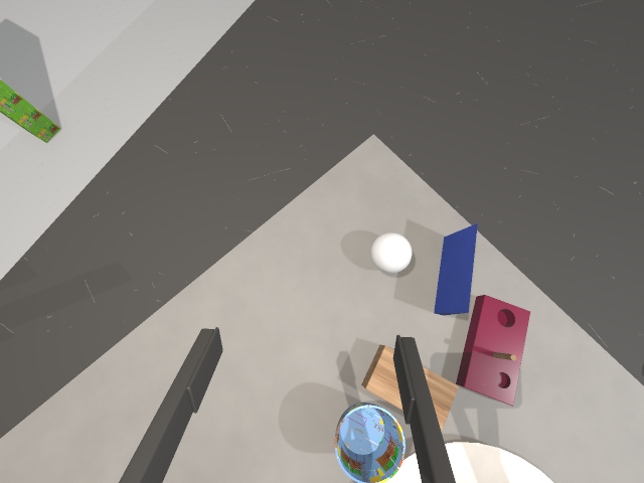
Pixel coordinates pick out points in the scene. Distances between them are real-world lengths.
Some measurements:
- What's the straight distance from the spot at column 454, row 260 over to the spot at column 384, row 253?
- Around 72 mm.
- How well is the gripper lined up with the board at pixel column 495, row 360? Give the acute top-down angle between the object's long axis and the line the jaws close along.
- Around 72°.
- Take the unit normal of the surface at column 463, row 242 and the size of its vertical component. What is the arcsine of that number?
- Around 10°.
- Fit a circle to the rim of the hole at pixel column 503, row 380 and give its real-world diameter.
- Around 14 mm.
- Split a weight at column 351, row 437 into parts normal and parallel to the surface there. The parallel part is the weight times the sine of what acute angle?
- Around 0°.
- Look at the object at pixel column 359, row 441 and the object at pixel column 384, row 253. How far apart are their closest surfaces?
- Around 116 mm.
